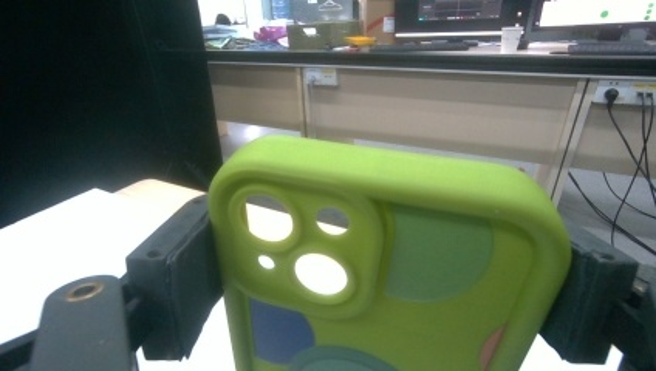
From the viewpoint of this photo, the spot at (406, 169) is 2.8 inches away.
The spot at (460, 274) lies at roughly 2.8 inches from the camera.
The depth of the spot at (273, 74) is 70.0 inches.
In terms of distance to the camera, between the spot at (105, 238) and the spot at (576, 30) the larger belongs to the spot at (576, 30).
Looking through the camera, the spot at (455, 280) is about 2.9 inches away.
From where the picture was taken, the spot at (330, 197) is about 2.9 inches away.
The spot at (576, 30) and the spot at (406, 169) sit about 71.8 inches from each other.
